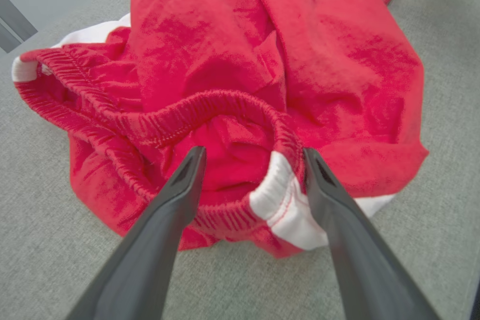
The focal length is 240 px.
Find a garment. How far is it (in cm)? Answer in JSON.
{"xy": [150, 88], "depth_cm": 13.3}
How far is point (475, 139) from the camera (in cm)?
14.8
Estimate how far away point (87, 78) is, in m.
0.146
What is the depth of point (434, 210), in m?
0.129
